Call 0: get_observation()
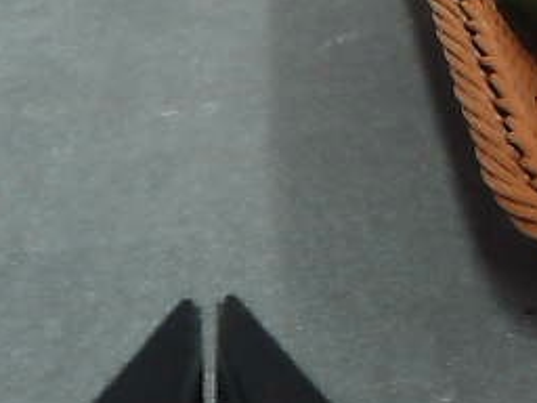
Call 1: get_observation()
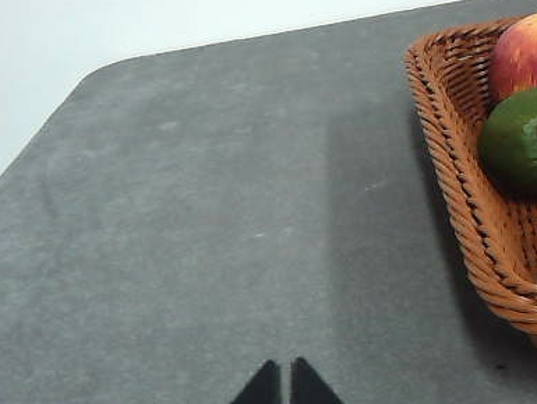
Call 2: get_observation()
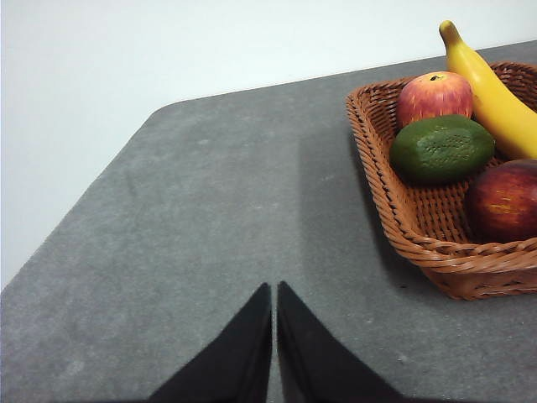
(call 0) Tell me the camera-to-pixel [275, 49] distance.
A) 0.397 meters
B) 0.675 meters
A
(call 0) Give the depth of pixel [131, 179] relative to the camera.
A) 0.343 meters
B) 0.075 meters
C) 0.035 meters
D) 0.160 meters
A
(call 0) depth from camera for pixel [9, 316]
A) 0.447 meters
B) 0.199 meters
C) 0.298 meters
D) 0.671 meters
C
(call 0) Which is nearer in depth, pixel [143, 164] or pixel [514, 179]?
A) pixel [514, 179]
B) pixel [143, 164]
A
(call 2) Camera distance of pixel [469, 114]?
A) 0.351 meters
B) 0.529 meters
A
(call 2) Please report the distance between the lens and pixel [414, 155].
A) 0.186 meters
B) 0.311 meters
B
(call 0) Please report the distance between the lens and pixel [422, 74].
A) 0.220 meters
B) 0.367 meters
B
